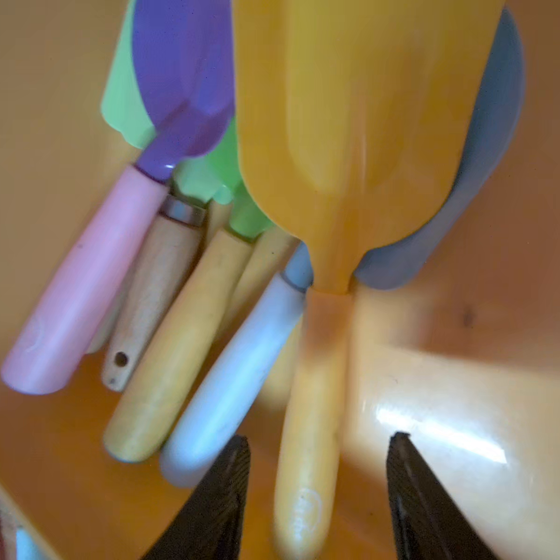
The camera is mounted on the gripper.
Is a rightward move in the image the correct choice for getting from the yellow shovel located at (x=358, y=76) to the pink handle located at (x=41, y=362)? No
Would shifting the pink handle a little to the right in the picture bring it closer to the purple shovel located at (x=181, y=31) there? Yes
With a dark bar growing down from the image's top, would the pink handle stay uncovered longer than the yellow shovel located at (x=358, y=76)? Yes
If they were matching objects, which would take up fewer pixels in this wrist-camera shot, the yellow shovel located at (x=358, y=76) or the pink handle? The pink handle
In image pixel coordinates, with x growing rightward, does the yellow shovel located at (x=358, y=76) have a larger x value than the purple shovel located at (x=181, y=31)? Yes
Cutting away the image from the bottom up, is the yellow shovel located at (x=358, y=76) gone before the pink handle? No
